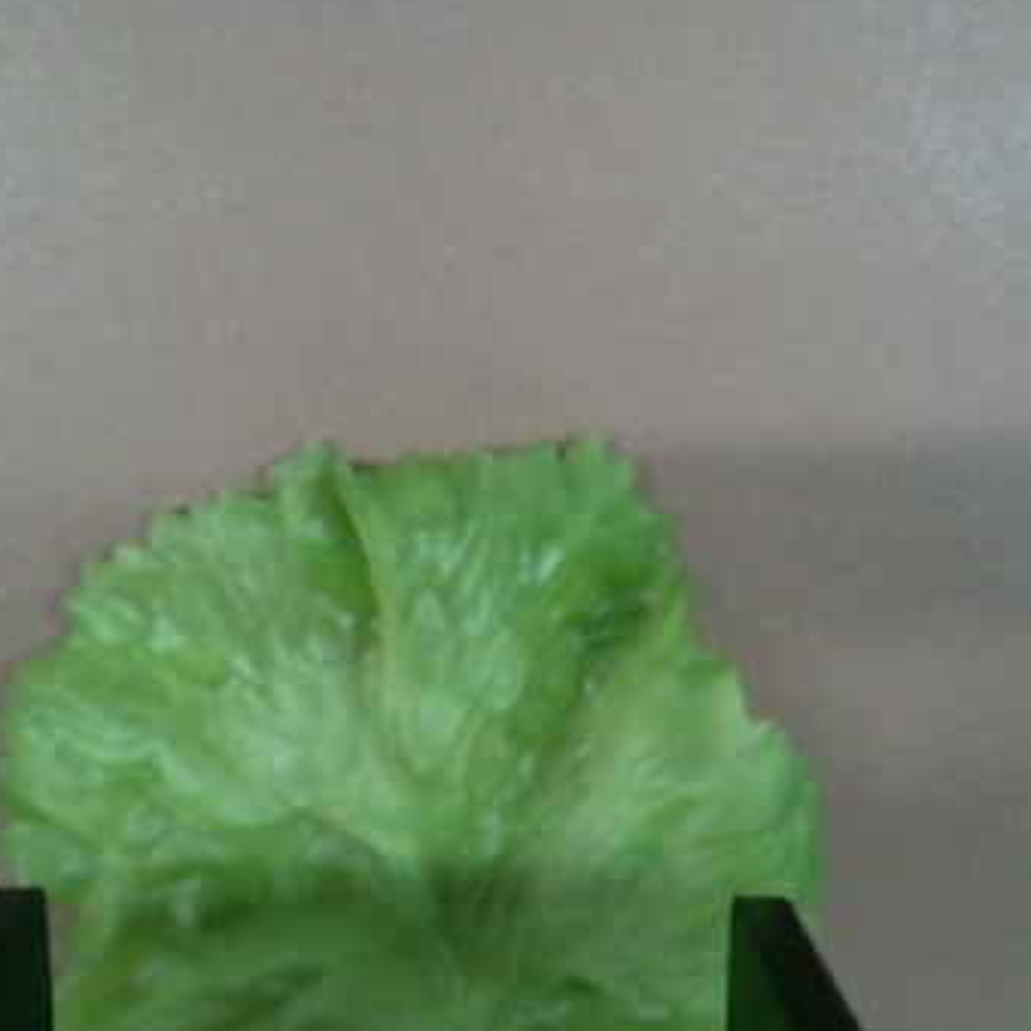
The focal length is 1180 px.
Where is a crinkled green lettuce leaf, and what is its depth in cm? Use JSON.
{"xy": [396, 795], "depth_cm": 17.4}
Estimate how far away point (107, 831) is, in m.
0.17
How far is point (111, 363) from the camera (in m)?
0.17
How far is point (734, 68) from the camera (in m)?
0.17
